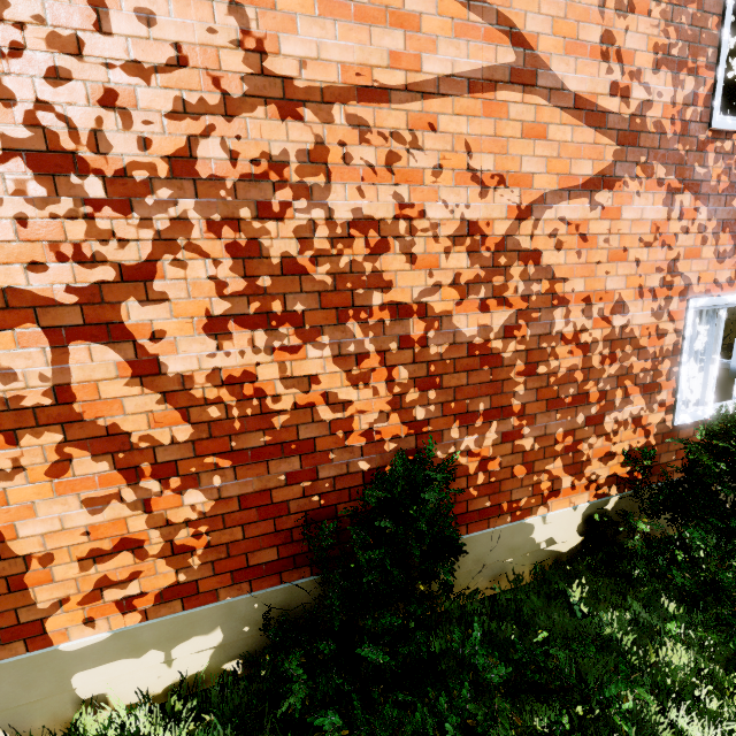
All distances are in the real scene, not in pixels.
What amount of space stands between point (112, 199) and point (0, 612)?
285cm

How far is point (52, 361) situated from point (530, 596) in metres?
4.34

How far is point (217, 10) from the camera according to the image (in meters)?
2.24

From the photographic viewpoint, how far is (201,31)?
2236mm

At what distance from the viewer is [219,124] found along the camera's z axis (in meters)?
2.35

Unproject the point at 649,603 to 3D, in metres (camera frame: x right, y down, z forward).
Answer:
(2.65, 2.21, 3.46)

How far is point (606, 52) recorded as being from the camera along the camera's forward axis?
3.06 m

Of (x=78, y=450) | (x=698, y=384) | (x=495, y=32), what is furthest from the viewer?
(x=698, y=384)

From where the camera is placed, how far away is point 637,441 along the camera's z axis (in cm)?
404

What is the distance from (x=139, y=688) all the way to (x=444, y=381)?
11.3 feet

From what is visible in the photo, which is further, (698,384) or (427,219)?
(698,384)

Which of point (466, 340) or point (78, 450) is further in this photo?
point (466, 340)

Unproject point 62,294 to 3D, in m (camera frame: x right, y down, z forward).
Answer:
(-1.88, -0.45, 2.27)

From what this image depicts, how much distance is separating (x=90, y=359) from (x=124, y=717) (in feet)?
9.12

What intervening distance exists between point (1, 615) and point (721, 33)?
24.5 feet

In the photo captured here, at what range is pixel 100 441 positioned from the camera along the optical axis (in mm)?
2479

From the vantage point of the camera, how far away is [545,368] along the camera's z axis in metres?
3.48

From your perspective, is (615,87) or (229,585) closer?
(229,585)

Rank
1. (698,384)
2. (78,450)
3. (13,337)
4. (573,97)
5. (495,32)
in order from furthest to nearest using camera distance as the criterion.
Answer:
(698,384) → (573,97) → (495,32) → (78,450) → (13,337)

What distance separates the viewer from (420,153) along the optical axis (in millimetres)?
2762

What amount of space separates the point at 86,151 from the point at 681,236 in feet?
16.5

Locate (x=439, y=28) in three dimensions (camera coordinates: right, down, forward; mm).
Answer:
(516, -2438, 2641)

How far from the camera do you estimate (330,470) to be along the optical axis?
9.90 feet
